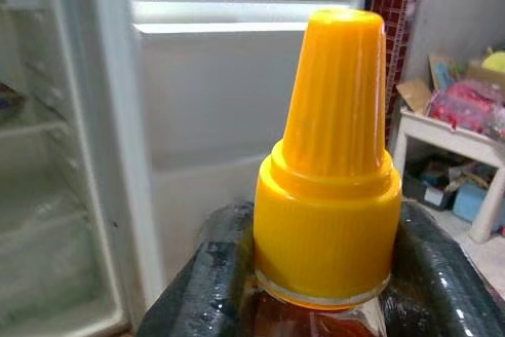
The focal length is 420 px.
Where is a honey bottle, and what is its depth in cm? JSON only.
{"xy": [325, 264], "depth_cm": 7.3}
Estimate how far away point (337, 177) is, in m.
0.068
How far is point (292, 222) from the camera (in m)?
0.072
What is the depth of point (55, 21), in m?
0.529
